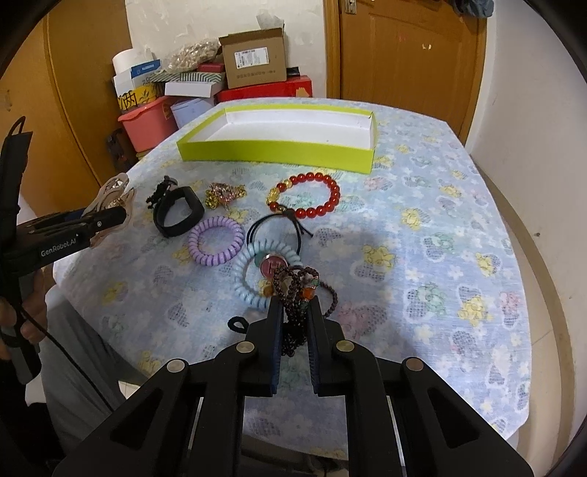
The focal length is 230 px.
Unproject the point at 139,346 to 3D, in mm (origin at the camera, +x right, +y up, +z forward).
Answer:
(-118, -77, 132)

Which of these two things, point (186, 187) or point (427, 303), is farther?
point (186, 187)

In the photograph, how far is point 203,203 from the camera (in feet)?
0.760

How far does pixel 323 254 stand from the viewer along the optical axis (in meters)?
0.179

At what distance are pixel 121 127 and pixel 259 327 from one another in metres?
1.086

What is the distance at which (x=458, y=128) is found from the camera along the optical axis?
3.093 feet

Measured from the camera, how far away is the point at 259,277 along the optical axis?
6.56 inches

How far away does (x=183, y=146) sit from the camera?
0.922ft

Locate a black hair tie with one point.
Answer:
(279, 224)

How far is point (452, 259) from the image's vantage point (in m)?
0.163

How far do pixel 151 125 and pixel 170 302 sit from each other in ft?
3.010

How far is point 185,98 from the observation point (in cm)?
70.7

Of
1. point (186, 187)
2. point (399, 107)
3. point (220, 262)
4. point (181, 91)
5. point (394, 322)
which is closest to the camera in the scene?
point (394, 322)

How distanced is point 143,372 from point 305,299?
0.435ft

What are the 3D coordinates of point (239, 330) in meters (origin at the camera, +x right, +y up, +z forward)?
(-0.035, -0.056, 0.141)

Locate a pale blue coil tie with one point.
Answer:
[257, 279]

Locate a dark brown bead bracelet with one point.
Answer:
(294, 294)

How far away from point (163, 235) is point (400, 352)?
0.231 meters

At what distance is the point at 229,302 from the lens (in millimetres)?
157

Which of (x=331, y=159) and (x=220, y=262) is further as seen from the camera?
(x=331, y=159)
